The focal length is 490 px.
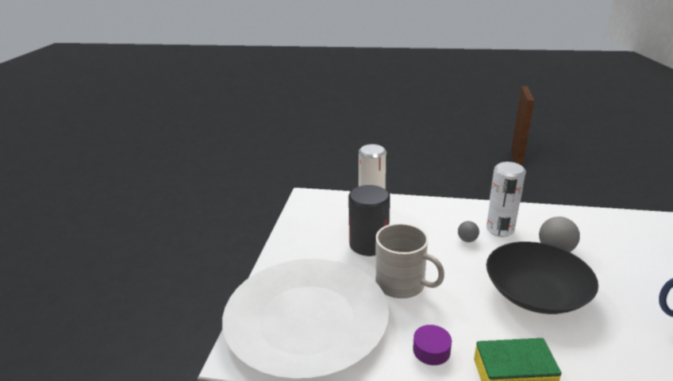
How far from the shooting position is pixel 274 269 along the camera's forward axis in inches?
32.72

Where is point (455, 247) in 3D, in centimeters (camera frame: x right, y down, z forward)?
(21.8, 10.4, 90.0)

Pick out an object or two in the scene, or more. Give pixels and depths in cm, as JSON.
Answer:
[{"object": "ball", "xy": [559, 232], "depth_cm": 83.5}, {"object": "sponge", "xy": [516, 360], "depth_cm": 63.1}, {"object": "plate", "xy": [305, 318], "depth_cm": 75.1}, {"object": "can", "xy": [505, 198], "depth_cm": 87.8}]

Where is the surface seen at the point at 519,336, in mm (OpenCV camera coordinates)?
(265, 211, 713)

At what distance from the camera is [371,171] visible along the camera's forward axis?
951mm

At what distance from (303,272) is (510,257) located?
350 mm

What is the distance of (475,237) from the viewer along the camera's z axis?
0.89 meters

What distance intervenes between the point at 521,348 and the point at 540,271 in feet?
0.70

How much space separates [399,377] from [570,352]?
0.797 feet

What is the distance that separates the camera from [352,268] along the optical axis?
82.4 cm

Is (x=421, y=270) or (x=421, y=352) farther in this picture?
(x=421, y=270)

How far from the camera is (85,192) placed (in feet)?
8.76

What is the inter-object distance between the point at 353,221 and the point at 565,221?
36.2 cm

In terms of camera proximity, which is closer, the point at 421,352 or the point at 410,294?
the point at 421,352

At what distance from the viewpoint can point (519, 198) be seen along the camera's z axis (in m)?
0.88

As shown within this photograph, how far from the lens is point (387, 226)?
2.647 feet

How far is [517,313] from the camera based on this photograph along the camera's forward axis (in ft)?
2.47
